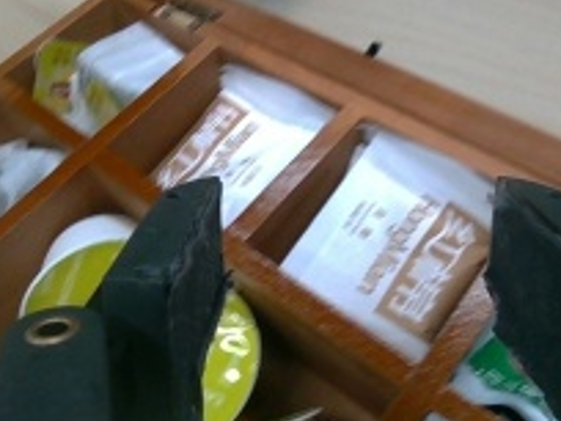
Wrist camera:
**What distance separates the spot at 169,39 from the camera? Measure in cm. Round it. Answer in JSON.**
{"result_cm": 23}

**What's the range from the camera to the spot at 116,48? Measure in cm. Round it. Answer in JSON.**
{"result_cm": 23}

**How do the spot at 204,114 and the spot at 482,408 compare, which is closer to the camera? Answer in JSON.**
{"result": "spot at 482,408"}

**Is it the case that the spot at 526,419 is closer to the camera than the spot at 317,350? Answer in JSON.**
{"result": true}

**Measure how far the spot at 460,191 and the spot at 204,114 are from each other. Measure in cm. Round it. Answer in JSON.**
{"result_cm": 10}

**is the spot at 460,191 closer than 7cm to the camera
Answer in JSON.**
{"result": false}

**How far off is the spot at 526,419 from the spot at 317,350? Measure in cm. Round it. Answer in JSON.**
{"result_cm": 5}

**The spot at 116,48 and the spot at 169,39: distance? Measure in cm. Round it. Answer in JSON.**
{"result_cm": 2}

